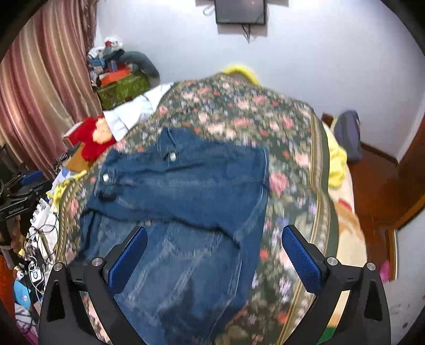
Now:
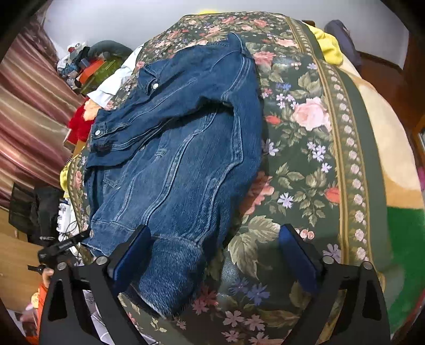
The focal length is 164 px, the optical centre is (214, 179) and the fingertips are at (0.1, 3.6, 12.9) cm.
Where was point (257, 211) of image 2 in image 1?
[234, 323]
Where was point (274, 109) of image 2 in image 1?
[267, 243]
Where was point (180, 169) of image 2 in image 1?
[189, 284]
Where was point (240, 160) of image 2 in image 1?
[234, 295]
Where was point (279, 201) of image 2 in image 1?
[248, 319]
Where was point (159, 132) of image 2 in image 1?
[168, 220]
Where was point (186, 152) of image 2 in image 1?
[196, 271]
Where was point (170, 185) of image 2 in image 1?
[180, 292]
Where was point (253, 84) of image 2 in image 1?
[261, 225]
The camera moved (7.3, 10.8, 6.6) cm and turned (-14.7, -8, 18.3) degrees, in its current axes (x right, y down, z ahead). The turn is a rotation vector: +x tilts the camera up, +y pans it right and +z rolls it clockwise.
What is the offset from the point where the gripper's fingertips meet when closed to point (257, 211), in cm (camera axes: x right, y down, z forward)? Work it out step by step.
In image 1: (234, 323)
Lens distortion: too large to triangulate
Depth ~ 13.0 cm
Right of the camera ~ 3.6 cm
Down from the camera ~ 2.6 cm
Offset = (right, down, depth) - fingertips = (3.6, 2.6, 13.0) - (0.1, 3.6, 12.9) = (3.5, -1.0, 0.1) cm
Would closing now pinch that exact spot? maybe
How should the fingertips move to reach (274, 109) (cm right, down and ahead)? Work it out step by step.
In image 1: (267, 243)
Lens distortion: too large to triangulate
Depth ~ 20.8 cm
Right of the camera ~ 8.6 cm
Down from the camera ~ -10.0 cm
Offset = (right, down, depth) - fingertips = (8.6, -10.0, 20.8) - (0.1, 3.6, 12.9) = (8.5, -13.6, 7.9) cm
Would closing now pinch that exact spot? no
